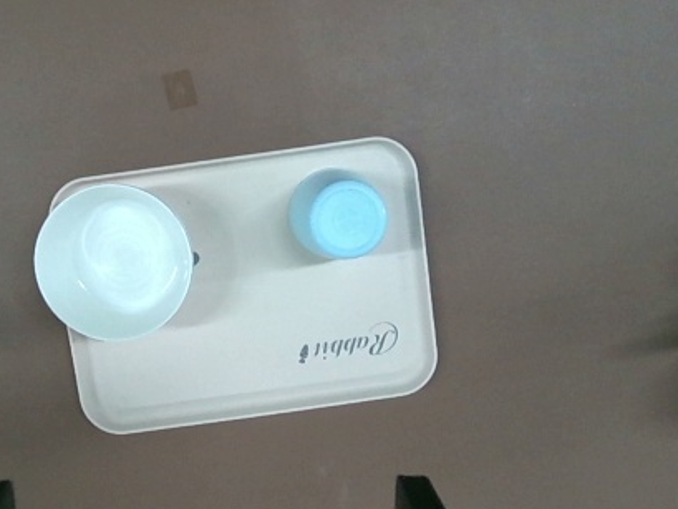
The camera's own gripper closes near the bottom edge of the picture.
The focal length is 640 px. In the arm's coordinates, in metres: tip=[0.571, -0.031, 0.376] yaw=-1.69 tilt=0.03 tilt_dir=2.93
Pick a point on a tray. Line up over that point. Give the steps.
Tray: at (261, 373)
Where the gripper would land: (238, 269)
Offset right in the image ≈ 0.018 m
Offset up in the image ≈ -0.091 m
Image right, in the arm's axes = (cos(yaw), sin(yaw)) = (cos(-1.69), sin(-1.69)) = (-0.119, -0.993)
Image up, in the arm's axes = (-sin(yaw), cos(yaw)) = (0.993, -0.119)
Move = offset right × image right + offset up × image up = 0.018 × (-0.119, -0.993) + (-0.091) × (0.993, -0.119) = (-0.093, -0.007) m
Target = tip + move = (0.571, -0.031) + (-0.093, -0.007) = (0.478, -0.038) m
Distance to move = √((-0.093)² + (-0.007)²) = 0.093 m
Lined up before moving (within 0.02 m)? 0.093 ≥ 0.02, so no
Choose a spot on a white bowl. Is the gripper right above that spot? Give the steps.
White bowl: at (111, 262)
Where the gripper would land: (238, 269)
Offset right in the image ≈ -0.103 m
Offset up in the image ≈ 0.010 m
Image right, in the arm's axes = (cos(yaw), sin(yaw)) = (cos(-1.69), sin(-1.69)) = (-0.119, -0.993)
Image up, in the arm's axes = (-sin(yaw), cos(yaw)) = (0.993, -0.119)
Move = offset right × image right + offset up × image up = -0.103 × (-0.119, -0.993) + 0.010 × (0.993, -0.119) = (0.022, 0.101) m
Target = tip + move = (0.571, -0.031) + (0.022, 0.101) = (0.593, 0.070) m
Distance to move = √(0.022² + 0.101²) = 0.103 m
Lined up (within 0.02 m)? 0.103 ≥ 0.02, so no
